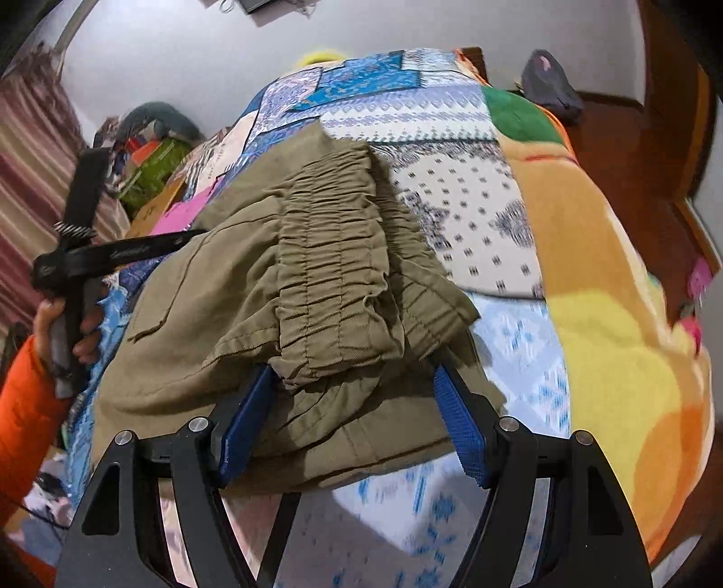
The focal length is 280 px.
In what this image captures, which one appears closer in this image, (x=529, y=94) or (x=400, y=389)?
(x=400, y=389)

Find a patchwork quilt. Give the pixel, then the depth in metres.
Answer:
(407, 104), 0.303 metres

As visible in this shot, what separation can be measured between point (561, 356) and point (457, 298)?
8.4 centimetres

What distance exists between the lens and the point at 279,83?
592 mm

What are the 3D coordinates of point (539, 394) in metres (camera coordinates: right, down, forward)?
(0.096, 0.049, 0.114)

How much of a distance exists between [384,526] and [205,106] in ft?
6.552

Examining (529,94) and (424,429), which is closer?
(424,429)

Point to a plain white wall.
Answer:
[181,50]

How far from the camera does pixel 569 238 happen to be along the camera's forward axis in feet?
0.538

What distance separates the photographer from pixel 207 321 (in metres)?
0.120

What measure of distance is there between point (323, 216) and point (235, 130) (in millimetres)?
693

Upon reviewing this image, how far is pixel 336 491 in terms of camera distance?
11.4cm

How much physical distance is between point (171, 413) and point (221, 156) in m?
0.672

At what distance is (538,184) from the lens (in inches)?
7.86

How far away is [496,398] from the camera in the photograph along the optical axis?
0.116 meters

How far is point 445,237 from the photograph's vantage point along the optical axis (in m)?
0.210

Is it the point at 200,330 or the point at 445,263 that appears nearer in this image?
the point at 200,330

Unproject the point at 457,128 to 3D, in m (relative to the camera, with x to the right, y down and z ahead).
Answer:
(0.123, -0.204, 0.271)

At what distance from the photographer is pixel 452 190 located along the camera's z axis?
23.6cm
